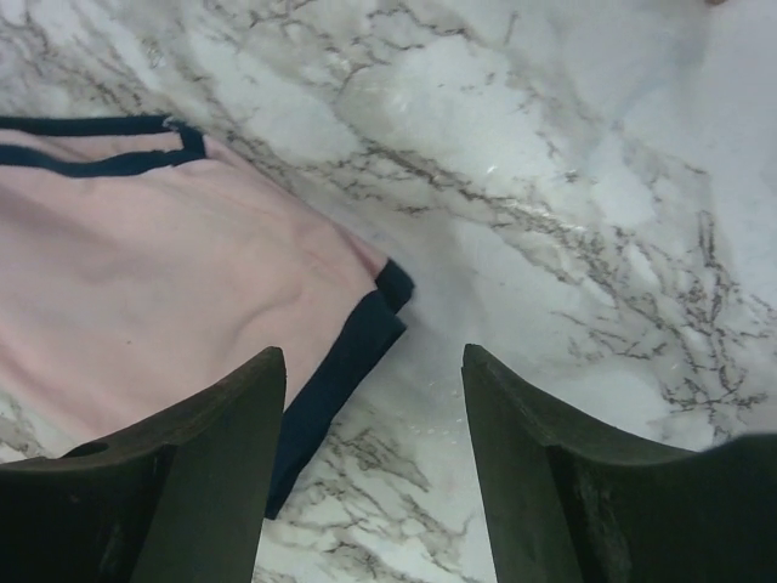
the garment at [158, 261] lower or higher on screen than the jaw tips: higher
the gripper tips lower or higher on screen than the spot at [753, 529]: higher
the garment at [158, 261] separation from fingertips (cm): 11.1
